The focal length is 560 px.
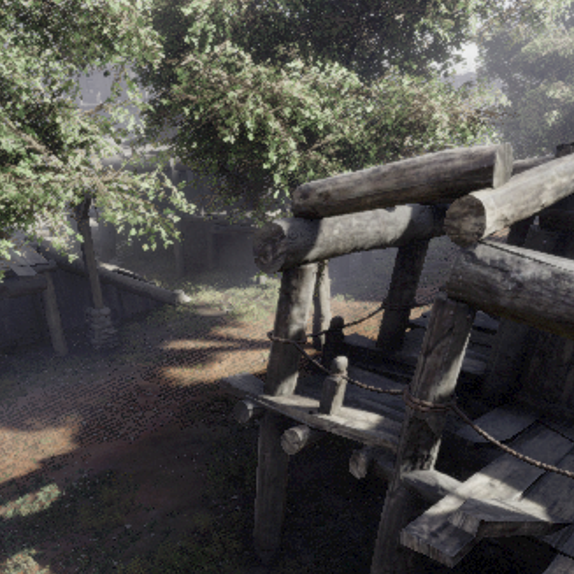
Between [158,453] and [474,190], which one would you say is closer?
[474,190]

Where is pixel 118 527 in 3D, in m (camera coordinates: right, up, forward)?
(-2.84, -4.11, 9.32)

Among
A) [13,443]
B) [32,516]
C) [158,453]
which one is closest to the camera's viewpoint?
[32,516]

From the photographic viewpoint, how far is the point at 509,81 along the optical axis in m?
27.2

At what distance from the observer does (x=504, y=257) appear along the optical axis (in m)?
4.64

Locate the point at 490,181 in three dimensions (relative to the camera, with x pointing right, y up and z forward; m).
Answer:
(1.76, 0.87, 4.84)

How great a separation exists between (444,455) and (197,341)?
498 inches

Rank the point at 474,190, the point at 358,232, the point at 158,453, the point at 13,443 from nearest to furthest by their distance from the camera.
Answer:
the point at 474,190
the point at 358,232
the point at 158,453
the point at 13,443

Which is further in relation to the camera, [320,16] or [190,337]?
[190,337]

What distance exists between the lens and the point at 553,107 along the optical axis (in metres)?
22.5

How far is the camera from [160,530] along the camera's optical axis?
9.10 m

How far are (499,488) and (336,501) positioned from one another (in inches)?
193

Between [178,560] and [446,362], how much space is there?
509 centimetres

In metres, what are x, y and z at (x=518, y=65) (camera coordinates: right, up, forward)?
(9.28, 8.59, 22.99)

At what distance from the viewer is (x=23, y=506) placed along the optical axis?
1007 cm

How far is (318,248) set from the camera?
262 inches

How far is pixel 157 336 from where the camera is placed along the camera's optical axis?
61.0 ft

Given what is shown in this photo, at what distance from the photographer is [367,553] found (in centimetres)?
818

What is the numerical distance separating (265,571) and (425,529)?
435 cm

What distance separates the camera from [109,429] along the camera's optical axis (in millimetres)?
12719

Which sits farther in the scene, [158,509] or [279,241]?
[158,509]

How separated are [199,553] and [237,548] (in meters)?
0.62

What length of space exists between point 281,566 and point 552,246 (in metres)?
5.86
